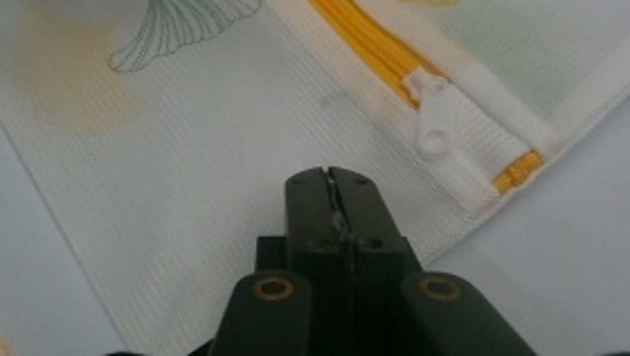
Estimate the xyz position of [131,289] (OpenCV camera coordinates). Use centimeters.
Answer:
(-4.3, 2.6, 11.3)

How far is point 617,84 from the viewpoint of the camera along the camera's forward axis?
12.6 cm

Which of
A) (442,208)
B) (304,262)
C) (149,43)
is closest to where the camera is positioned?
(304,262)

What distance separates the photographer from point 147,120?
0.13 m

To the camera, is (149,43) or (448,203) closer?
(448,203)

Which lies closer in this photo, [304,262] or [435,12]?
[304,262]

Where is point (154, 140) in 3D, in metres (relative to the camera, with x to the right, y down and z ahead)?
(-0.042, -0.010, 0.125)

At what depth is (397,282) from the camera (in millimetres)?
72

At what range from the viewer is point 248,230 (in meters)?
0.12

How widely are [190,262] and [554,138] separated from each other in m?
0.09

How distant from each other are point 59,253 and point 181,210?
0.106 feet

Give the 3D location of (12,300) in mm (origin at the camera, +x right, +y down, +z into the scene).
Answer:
(-73, 30, 113)

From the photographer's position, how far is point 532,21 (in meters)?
0.13

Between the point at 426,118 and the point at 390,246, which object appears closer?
the point at 390,246

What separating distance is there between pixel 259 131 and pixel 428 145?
42 millimetres

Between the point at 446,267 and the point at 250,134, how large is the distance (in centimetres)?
5.7

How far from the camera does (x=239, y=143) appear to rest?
12.4cm

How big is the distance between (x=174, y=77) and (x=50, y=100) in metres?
0.04

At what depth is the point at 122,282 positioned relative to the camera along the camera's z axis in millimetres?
113

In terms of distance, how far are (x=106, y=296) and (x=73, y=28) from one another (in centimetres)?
8.0

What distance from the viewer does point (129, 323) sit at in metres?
0.11

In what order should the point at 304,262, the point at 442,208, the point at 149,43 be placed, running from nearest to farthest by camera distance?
the point at 304,262 → the point at 442,208 → the point at 149,43

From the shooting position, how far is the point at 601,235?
11.1cm
